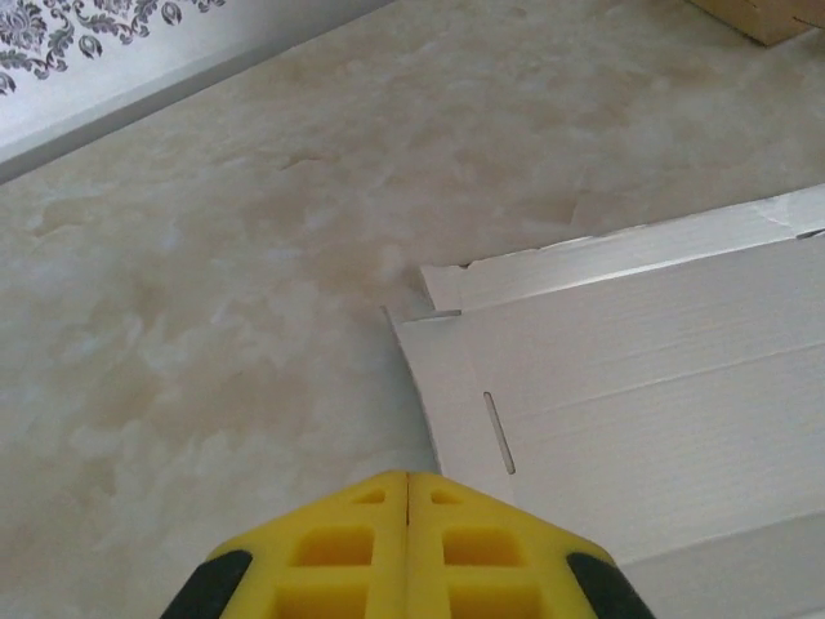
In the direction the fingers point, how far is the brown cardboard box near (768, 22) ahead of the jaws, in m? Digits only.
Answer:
0.342
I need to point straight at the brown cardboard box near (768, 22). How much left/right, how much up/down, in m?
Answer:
right: 0.255, then up: 0.101
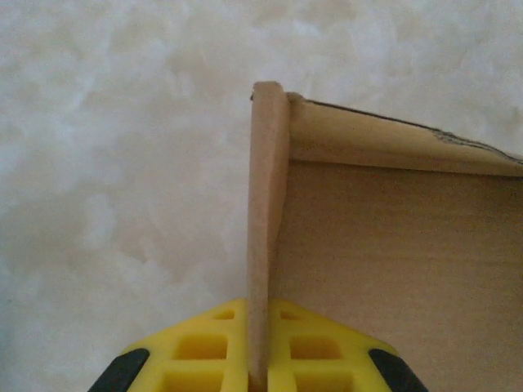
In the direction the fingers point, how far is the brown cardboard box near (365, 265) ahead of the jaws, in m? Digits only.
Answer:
0.024
